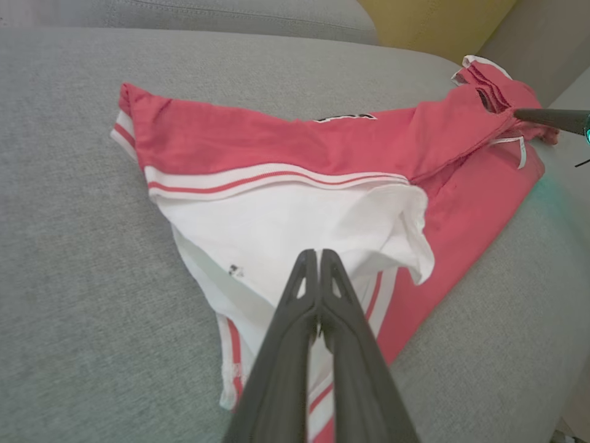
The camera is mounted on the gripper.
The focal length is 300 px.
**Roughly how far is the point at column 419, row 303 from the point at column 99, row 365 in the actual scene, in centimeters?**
17.1cm

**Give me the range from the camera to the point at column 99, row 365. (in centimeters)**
12.3cm

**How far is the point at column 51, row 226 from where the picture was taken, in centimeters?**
14.8cm

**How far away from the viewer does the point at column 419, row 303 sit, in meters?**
0.185m

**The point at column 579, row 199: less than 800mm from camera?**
Yes

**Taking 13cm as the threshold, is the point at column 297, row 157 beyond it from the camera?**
Yes

